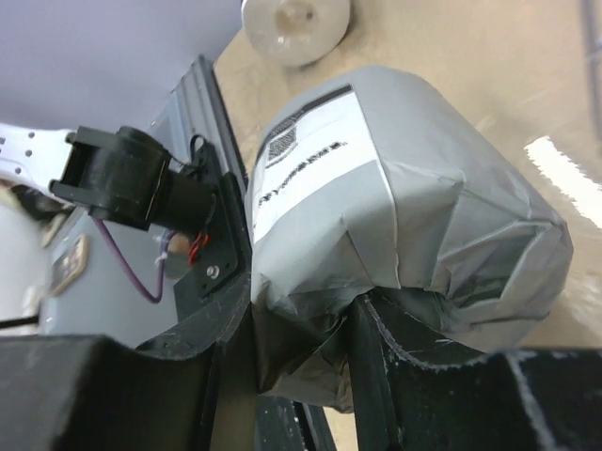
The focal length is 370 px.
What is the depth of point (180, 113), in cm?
57.0
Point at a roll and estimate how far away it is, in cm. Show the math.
Position in the image: (293, 32)
Opposite edges: (246, 33), (344, 33)
Apparent size = 344 − 246 = 98 px
Actual size ≈ 9.4 cm
Depth = focal length × actual size / apparent size = 370 × 9.4 / 98 = 35.5 cm
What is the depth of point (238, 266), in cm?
36.3
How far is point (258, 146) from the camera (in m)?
0.417
